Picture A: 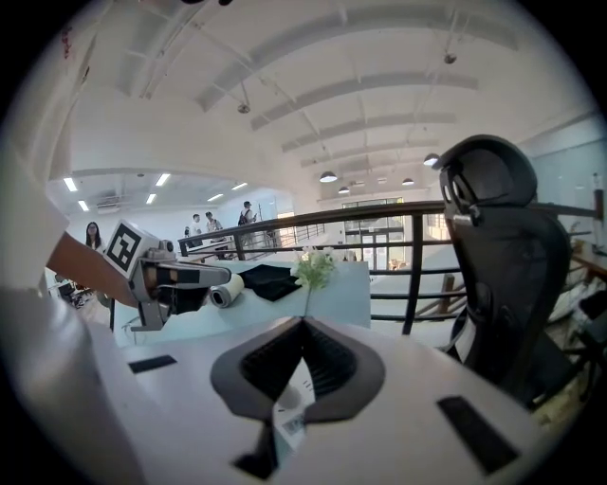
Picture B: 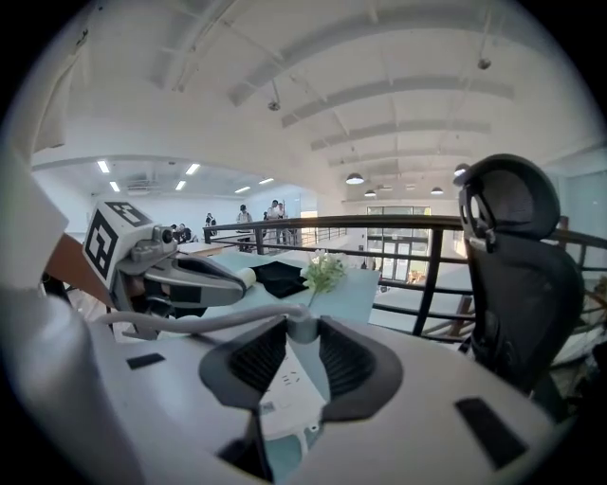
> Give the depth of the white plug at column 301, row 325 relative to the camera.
9 cm.
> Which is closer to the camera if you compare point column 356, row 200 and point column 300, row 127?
Point column 300, row 127.
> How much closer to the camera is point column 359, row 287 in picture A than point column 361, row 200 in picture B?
562 cm.
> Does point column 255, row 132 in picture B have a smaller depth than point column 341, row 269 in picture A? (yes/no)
No.
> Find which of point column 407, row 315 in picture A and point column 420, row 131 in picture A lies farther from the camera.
Point column 420, row 131 in picture A.
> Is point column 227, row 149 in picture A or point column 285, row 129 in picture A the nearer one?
Point column 227, row 149 in picture A.
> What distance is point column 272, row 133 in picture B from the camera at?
319 cm.
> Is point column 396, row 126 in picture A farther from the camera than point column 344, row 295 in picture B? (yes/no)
Yes.
